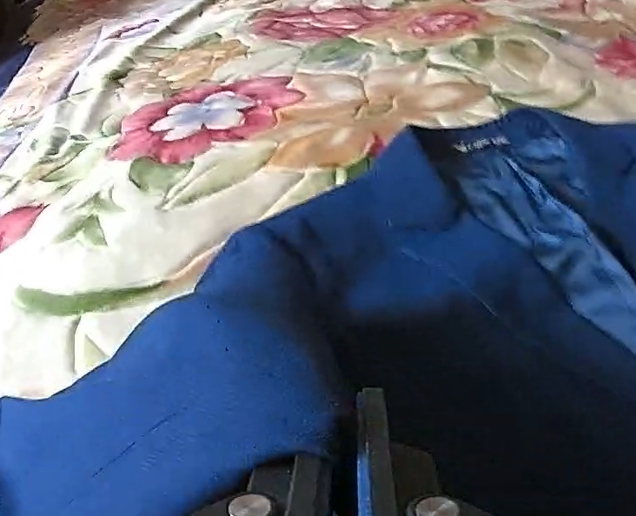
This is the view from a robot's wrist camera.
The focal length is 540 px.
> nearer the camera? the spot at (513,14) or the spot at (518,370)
The spot at (518,370).
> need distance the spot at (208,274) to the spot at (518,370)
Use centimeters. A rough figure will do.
18 centimeters.
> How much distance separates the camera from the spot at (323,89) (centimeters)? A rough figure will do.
55 centimeters.
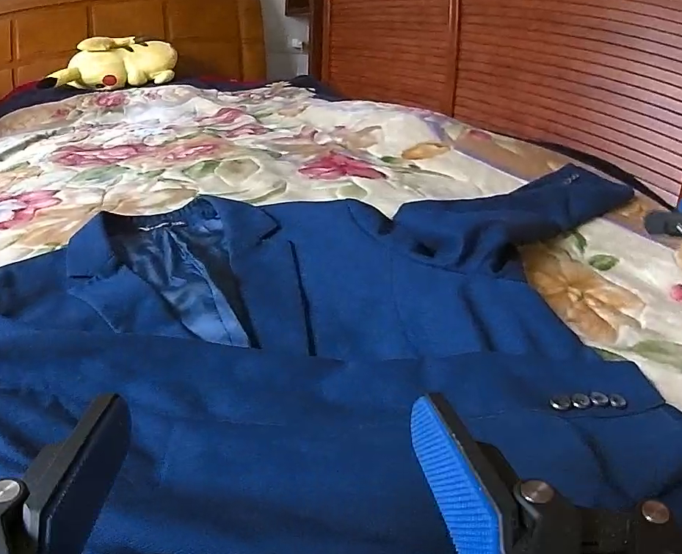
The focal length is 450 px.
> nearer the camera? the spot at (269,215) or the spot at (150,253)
The spot at (150,253).
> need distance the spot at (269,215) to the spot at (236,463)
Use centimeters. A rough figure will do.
30 centimeters.
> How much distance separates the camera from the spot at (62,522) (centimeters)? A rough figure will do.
6 centimeters.
